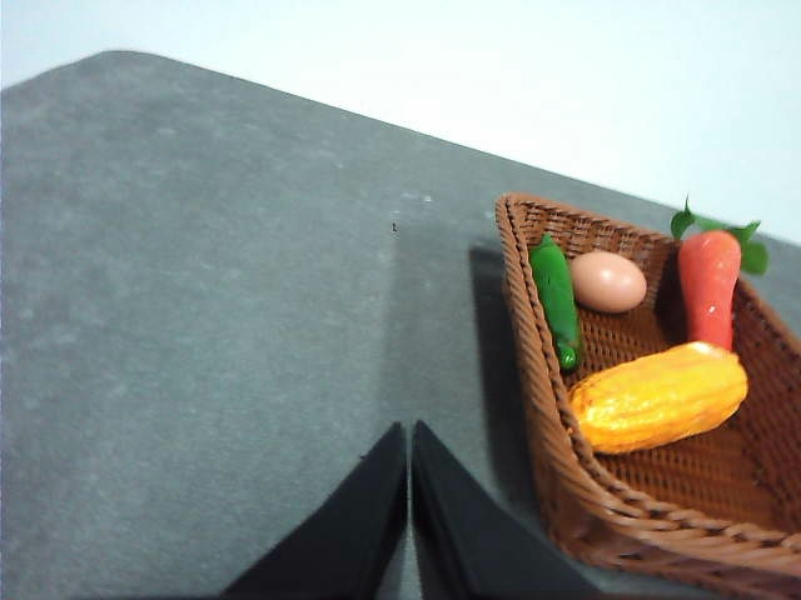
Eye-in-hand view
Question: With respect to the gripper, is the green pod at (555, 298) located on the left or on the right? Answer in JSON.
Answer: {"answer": "right"}

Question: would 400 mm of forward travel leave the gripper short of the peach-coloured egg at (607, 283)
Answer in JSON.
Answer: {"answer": false}

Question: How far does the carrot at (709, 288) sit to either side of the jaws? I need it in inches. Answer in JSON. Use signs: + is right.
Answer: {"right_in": 8.2}

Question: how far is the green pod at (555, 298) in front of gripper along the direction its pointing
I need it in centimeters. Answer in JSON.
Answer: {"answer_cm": 24.2}

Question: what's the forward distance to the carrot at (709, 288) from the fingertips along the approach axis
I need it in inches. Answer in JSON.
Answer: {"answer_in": 10.7}

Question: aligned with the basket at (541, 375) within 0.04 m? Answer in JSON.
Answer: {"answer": false}

